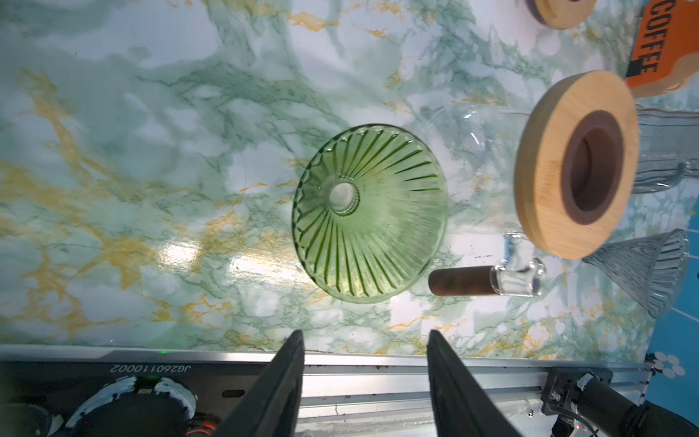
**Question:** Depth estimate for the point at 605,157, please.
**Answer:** around 5.9 in

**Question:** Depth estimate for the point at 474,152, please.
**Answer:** around 10.4 in

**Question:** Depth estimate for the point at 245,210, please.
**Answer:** around 7.2 in

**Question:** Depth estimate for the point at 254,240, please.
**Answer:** around 7.4 in

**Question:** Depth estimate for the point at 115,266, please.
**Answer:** around 6.2 in

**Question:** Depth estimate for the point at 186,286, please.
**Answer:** around 6.9 in

